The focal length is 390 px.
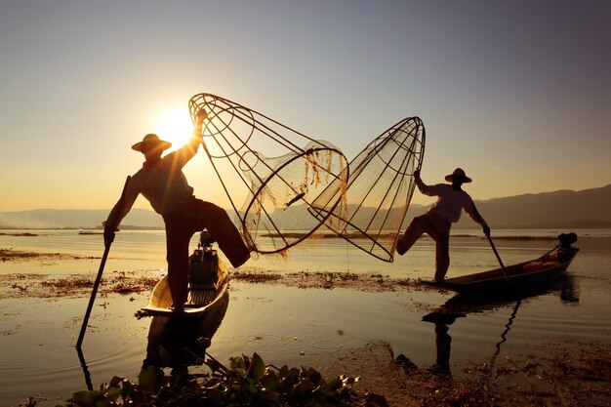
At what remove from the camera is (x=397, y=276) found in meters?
17.4

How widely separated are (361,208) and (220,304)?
4.02m

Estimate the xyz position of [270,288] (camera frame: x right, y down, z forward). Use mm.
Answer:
(-1291, 3163, 14688)

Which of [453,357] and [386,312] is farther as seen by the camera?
[386,312]

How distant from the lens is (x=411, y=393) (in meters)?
5.11

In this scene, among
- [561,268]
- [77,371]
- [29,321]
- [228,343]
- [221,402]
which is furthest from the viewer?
[561,268]

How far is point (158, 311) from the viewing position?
21.1 feet

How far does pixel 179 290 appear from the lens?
6730 mm

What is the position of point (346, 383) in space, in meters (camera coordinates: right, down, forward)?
(0.33, 1.48, 3.25)

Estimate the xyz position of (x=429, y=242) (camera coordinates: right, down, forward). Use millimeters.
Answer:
(16776, 5263, 53156)

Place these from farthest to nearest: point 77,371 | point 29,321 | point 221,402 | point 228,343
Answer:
1. point 29,321
2. point 228,343
3. point 77,371
4. point 221,402

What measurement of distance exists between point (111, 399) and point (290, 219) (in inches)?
205

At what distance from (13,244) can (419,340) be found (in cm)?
5924

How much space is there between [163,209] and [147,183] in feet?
1.70

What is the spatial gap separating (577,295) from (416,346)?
8375 mm

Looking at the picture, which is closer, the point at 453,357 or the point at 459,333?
the point at 453,357

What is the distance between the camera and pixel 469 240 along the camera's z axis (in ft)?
176

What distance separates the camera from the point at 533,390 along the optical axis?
509 centimetres

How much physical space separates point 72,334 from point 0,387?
2755 mm

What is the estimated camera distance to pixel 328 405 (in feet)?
9.48

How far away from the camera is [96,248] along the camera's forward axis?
4266 centimetres

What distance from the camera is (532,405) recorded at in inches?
183
